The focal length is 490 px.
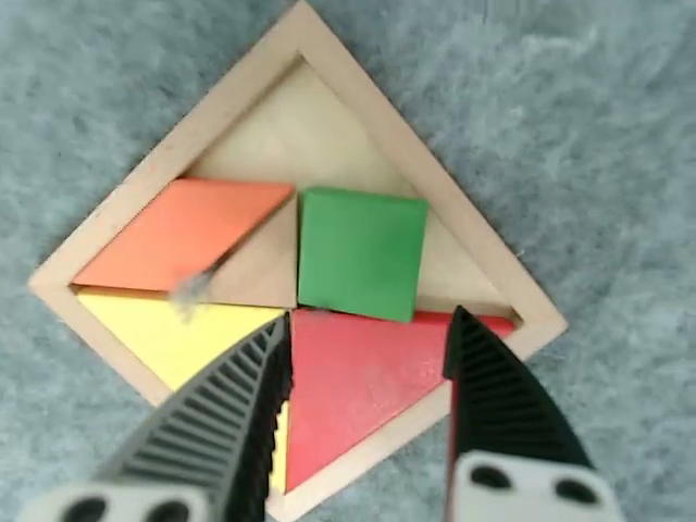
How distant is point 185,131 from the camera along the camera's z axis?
0.464ft

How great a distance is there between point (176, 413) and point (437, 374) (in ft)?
0.30

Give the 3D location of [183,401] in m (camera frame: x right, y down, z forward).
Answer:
(-0.031, 0.027, 0.093)

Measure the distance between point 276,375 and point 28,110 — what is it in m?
0.12

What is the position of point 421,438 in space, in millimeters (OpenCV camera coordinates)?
(27, 63, 174)

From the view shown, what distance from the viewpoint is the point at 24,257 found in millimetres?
165

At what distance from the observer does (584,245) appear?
0.501 ft

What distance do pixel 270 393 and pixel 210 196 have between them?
0.218 feet

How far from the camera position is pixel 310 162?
0.484 ft

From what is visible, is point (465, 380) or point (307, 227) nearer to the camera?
point (465, 380)

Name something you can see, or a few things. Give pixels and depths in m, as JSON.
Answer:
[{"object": "green square", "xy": [361, 253], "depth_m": 0.147}, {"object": "red triangle", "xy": [359, 382], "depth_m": 0.159}]

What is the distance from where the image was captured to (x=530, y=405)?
0.301 feet

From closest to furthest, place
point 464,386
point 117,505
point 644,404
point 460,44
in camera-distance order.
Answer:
point 117,505
point 464,386
point 460,44
point 644,404

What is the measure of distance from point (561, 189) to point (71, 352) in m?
0.17

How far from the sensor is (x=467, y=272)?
0.15m

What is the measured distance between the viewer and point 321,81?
0.14 metres

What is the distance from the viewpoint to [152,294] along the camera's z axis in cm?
15.7
